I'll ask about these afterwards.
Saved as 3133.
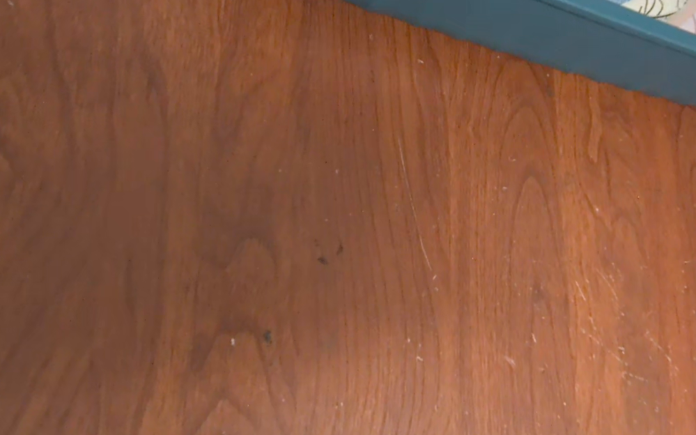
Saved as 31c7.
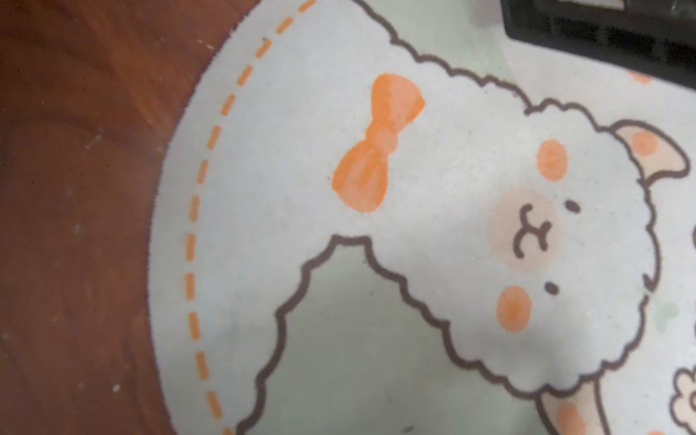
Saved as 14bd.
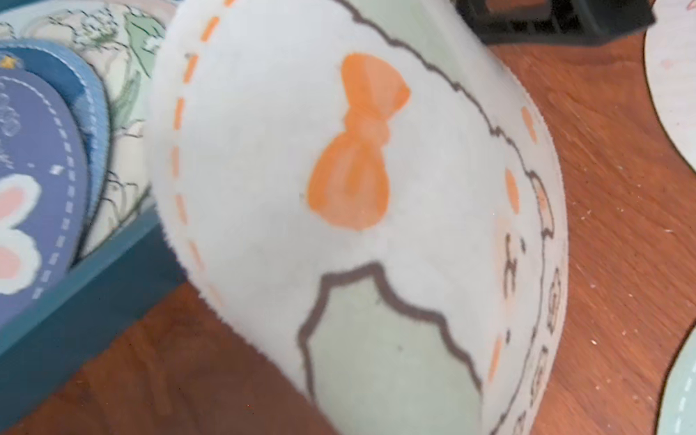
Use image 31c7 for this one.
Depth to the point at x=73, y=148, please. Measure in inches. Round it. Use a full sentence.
The estimated depth of the point at x=73, y=148 from the camera is 5 inches.

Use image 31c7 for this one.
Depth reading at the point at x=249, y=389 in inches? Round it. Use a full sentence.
By my estimate, the point at x=249, y=389 is 4 inches from the camera.

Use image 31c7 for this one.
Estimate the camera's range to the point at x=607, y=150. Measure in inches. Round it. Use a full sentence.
The image puts the point at x=607, y=150 at a depth of 5 inches.

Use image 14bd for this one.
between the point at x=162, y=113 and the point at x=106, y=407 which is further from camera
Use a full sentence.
From the camera's viewpoint, the farther of the point at x=162, y=113 and the point at x=106, y=407 is the point at x=106, y=407.

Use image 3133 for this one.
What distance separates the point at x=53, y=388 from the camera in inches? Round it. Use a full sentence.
The depth of the point at x=53, y=388 is 7 inches.

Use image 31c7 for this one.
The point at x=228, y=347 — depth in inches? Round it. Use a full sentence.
Along the camera's viewing axis, the point at x=228, y=347 is 4 inches out.

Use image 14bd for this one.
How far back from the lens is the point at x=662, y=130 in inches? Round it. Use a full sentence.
The distance from the camera to the point at x=662, y=130 comes out to 8 inches.

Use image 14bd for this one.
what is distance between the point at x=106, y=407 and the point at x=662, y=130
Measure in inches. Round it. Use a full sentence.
The distance separating the point at x=106, y=407 and the point at x=662, y=130 is roughly 12 inches.

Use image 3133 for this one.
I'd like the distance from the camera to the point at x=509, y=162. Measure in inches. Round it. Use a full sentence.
The camera depth at the point at x=509, y=162 is 9 inches.

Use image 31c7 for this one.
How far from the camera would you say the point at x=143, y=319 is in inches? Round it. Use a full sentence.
By my estimate, the point at x=143, y=319 is 4 inches from the camera.

